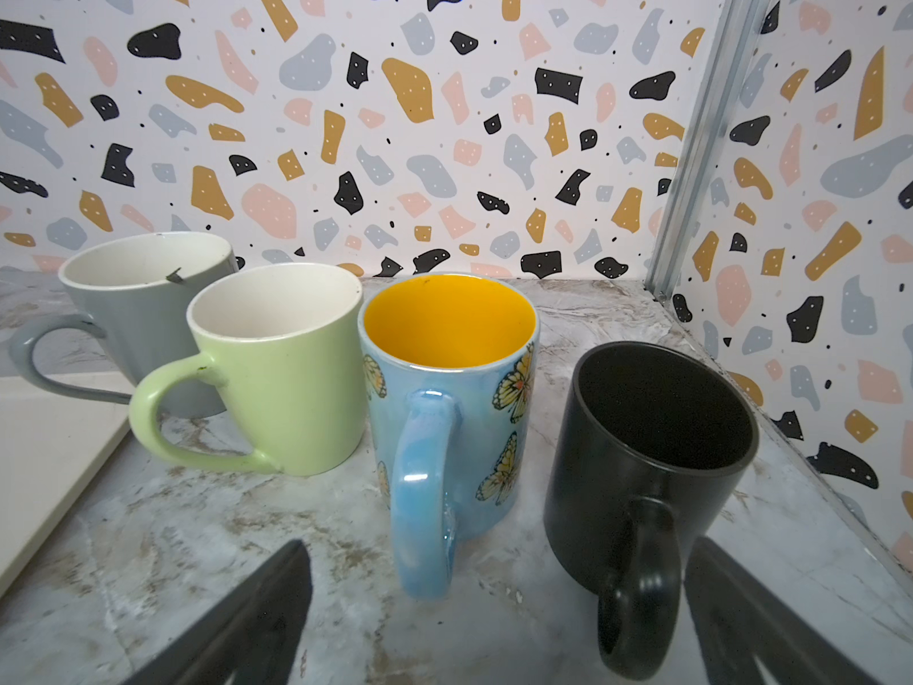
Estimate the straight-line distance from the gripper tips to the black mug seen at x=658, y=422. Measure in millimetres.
154 mm
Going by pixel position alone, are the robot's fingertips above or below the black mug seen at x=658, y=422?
below
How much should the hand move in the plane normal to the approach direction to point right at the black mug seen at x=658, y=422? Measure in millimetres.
right 89 mm, down 49 mm
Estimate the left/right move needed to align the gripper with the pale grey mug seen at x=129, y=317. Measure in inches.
left 8.0 in
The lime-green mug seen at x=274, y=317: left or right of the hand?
left
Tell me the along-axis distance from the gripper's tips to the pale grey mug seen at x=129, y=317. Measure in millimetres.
127 mm
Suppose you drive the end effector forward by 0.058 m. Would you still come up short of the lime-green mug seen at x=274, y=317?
yes
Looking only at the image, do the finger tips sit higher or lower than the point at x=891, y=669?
higher
